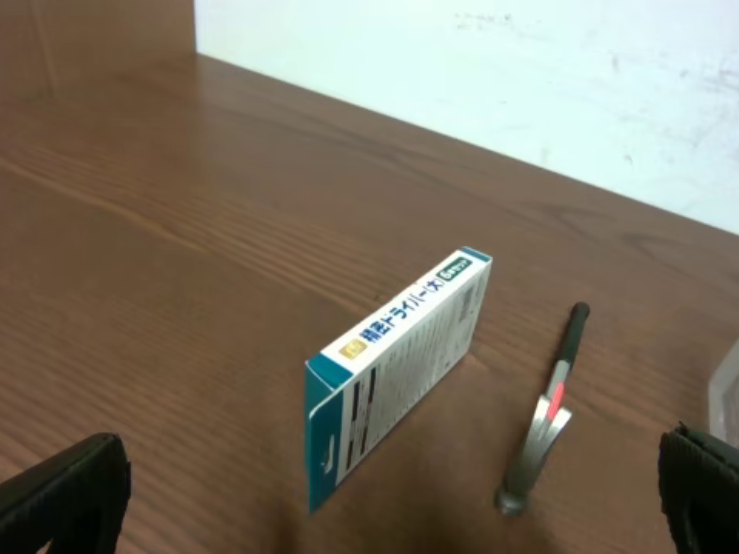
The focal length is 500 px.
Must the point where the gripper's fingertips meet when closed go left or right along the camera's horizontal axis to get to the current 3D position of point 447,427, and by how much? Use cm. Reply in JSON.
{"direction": "right", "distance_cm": 3.8}

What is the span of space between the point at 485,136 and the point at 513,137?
0.112ft

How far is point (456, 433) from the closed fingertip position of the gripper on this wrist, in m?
0.203

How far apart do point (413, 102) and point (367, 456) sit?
474 mm

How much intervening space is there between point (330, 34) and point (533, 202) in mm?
327

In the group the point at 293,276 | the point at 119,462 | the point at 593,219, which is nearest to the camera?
the point at 119,462

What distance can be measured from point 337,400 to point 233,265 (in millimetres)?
198

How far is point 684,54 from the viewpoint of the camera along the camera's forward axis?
0.464 meters

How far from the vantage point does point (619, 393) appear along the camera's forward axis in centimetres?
32.4

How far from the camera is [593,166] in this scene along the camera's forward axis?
562 millimetres

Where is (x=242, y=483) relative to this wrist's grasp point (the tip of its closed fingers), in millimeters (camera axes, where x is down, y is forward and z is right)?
(67, 154, -68)

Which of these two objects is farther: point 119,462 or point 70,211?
point 70,211

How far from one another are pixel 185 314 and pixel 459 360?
18.0cm

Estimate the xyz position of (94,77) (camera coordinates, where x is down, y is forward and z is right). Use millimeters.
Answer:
(-227, 591, -310)

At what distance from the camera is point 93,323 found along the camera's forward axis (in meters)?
0.315

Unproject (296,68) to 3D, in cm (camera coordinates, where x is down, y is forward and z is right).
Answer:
(-27.3, 66.4, -9.4)

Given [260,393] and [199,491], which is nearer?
[199,491]

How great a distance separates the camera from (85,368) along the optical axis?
0.948ft

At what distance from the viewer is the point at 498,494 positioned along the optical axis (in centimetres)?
25.7

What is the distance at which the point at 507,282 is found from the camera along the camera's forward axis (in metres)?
0.402

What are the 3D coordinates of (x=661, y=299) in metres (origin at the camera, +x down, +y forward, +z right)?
(0.019, 0.414, 0.254)

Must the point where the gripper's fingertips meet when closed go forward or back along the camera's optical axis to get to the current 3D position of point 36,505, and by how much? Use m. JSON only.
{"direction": "back", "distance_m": 0.025}

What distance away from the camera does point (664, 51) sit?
1.541 feet

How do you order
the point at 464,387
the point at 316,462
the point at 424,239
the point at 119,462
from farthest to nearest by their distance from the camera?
the point at 424,239, the point at 464,387, the point at 316,462, the point at 119,462

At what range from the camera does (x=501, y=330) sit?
1.174 ft

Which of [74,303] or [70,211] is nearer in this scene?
[74,303]

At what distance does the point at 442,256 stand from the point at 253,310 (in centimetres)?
16.4
